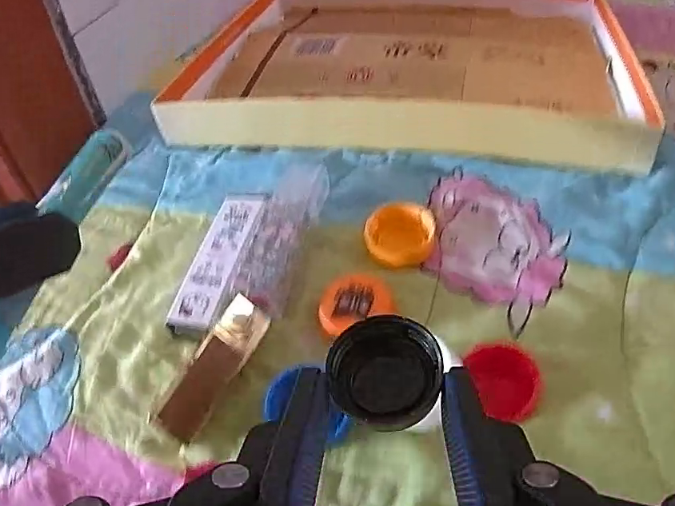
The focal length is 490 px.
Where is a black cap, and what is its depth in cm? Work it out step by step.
Pixel: (385, 365)
Endpoints: (326, 372), (443, 372)
Size in the image = 443 - 326 = 117 px
Physical size: about 2.9 cm
Distance = focal length * physical size / size in the image = 490 * 2.9 / 117 = 12.1 cm
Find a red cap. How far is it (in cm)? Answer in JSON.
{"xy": [505, 376], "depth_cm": 17.2}
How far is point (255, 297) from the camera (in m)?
0.194
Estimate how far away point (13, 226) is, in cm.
10.7
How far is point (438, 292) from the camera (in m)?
0.206
